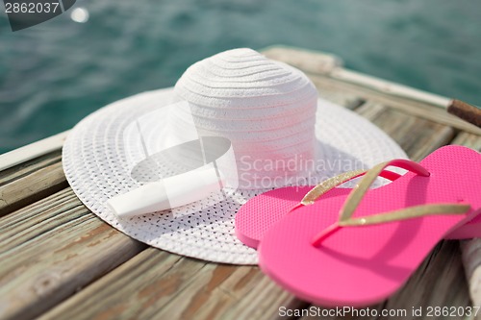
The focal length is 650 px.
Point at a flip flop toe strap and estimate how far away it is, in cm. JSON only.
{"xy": [385, 215], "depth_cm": 58.7}
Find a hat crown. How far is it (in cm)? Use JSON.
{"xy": [253, 111], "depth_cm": 71.1}
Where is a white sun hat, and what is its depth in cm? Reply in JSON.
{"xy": [241, 159], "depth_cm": 72.9}
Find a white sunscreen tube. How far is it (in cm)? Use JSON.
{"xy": [166, 193], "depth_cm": 68.2}
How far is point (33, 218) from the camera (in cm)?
68.6
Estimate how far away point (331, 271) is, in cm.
57.8
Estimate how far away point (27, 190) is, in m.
0.734
